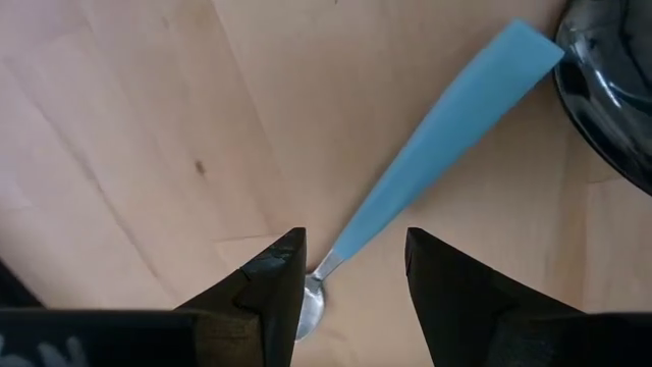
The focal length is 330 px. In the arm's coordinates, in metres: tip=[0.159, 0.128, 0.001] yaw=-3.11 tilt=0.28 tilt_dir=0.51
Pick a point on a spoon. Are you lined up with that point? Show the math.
Spoon: at (428, 143)
Spot straight below the gripper: (364, 226)
Gap right in the image ≈ 0.018 m
Gap up in the image ≈ 0.034 m
Image right, in the arm's axes = (cos(yaw), sin(yaw)) = (cos(-3.11), sin(-3.11)) = (-1.000, -0.032)
Image up, in the arm's axes = (-sin(yaw), cos(yaw)) = (0.032, -1.000)
Move = gap right · image right + gap up · image up = 0.018 · (-1.000, -0.032) + 0.034 · (0.032, -1.000) = (-0.017, -0.035) m
New position = tip + move = (0.159, 0.128) + (-0.017, -0.035) = (0.142, 0.093) m
Length of the move = √((-0.017)² + (-0.035)²) = 0.039 m
Lined up (within 0.02 m)? 0.039 ≥ 0.02, so no
